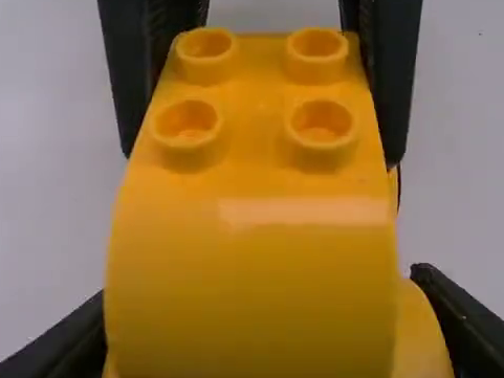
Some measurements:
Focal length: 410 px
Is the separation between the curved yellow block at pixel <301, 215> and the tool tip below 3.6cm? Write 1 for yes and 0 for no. 0
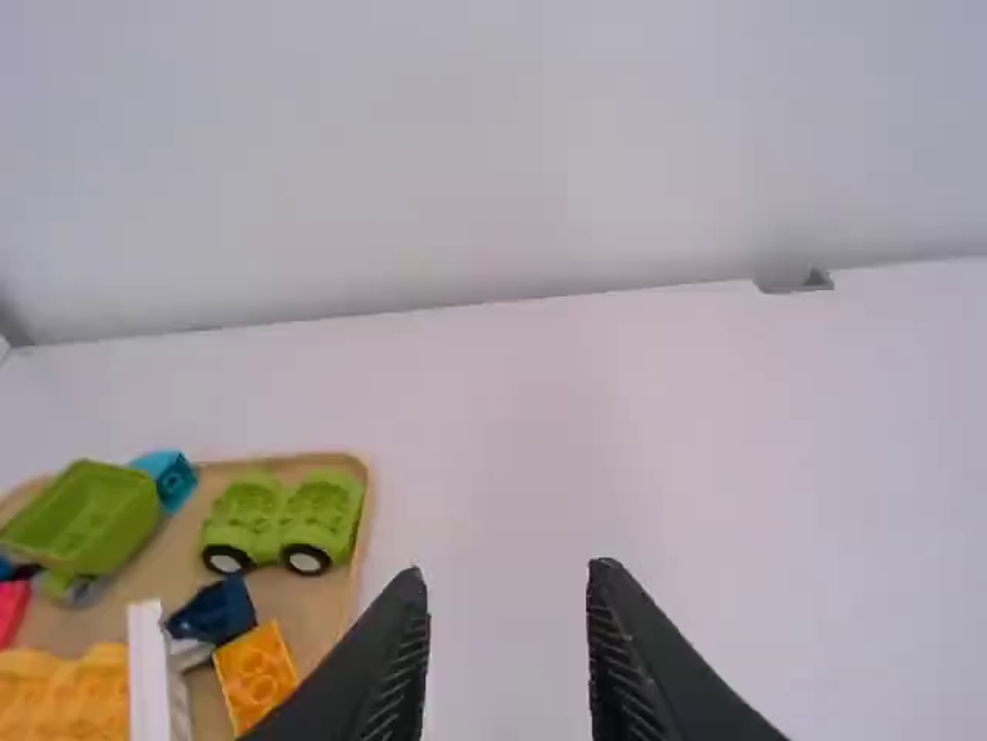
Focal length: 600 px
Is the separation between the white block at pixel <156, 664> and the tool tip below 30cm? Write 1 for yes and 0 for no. 1
